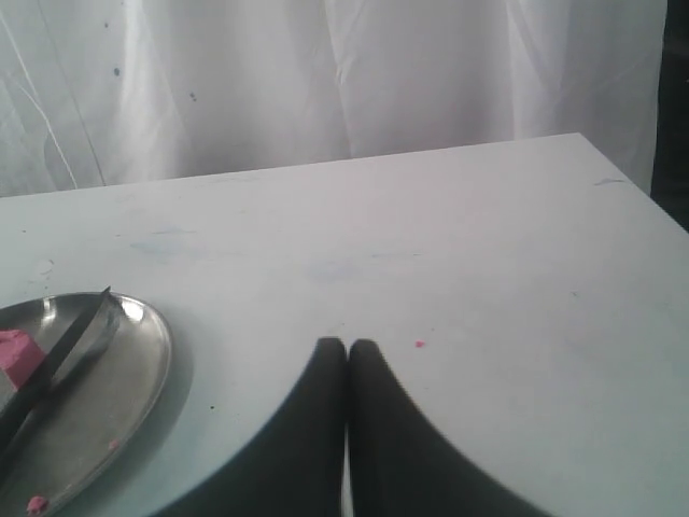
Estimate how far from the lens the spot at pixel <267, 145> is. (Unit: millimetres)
It's 756 mm away.
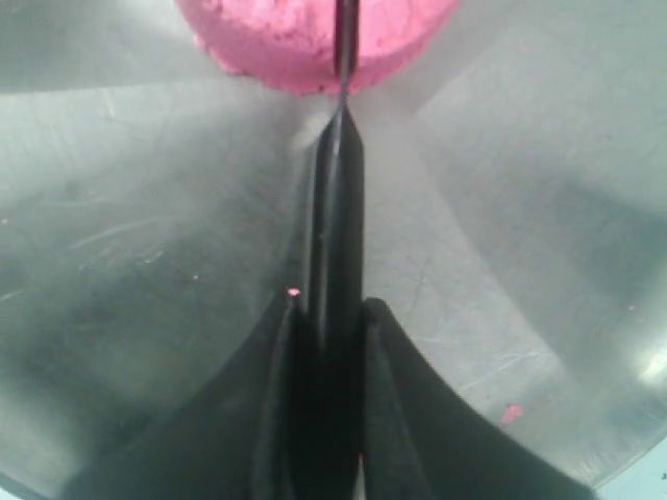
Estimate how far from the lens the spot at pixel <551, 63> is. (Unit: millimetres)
It's 133 mm away.
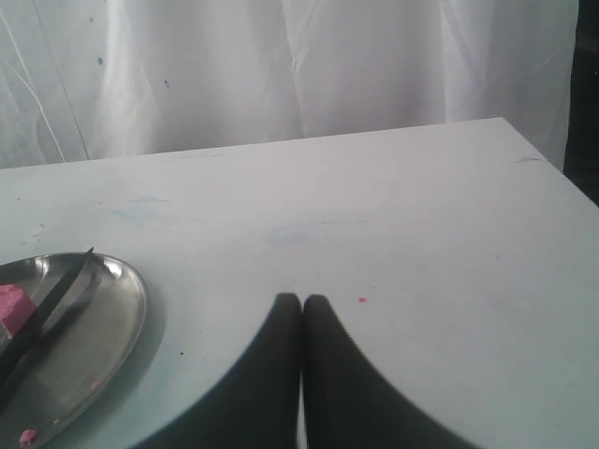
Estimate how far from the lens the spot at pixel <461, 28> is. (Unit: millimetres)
It's 652 mm away.
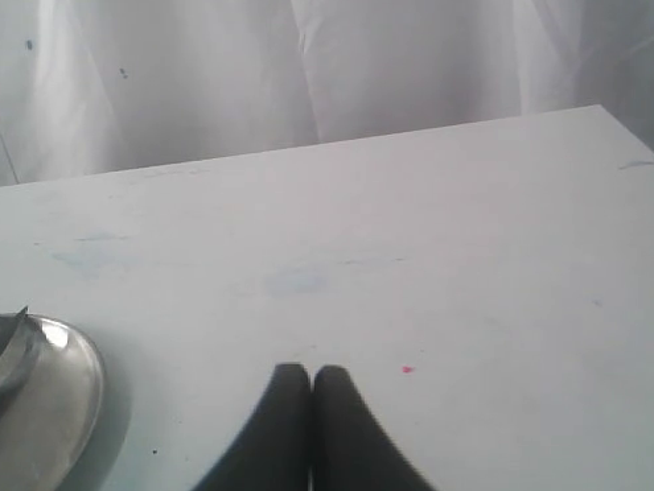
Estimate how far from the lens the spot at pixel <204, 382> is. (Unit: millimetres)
It's 398 mm away.
